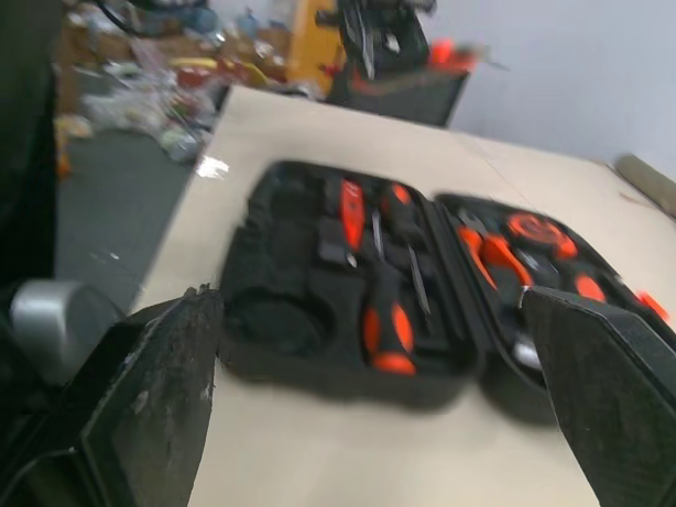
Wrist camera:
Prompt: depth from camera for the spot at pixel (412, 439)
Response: 21.0 cm.

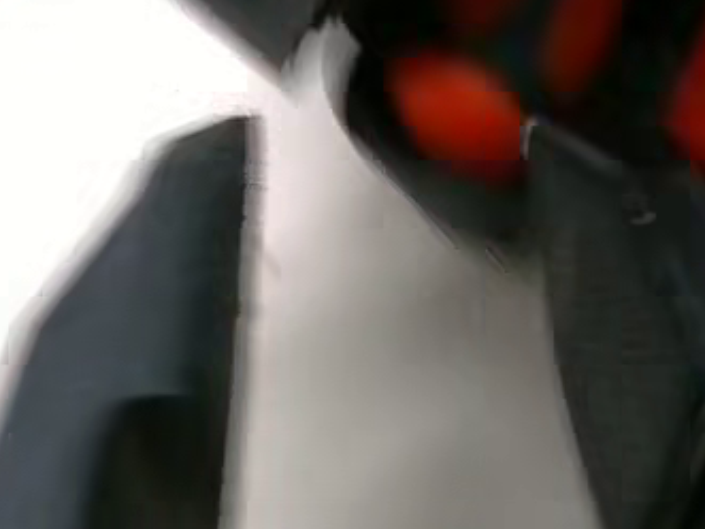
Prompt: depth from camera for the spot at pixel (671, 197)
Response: 7.7 cm.

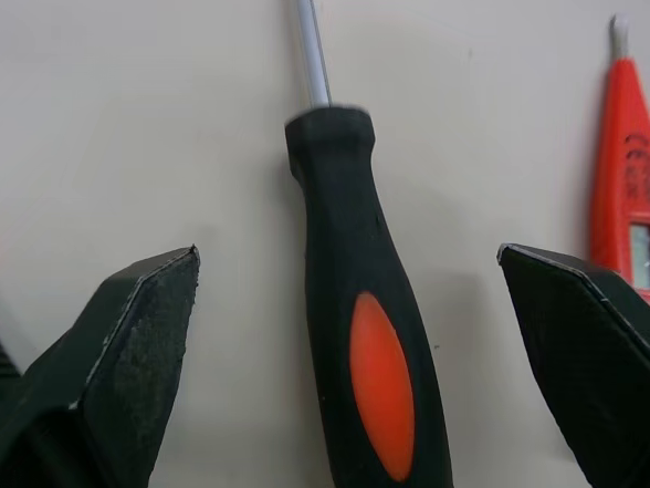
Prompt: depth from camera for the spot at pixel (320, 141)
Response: 10.5 cm.

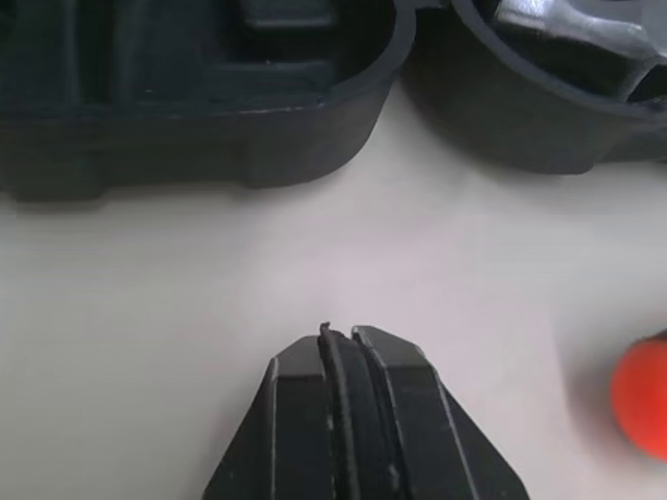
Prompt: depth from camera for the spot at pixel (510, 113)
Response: 12.4 cm.

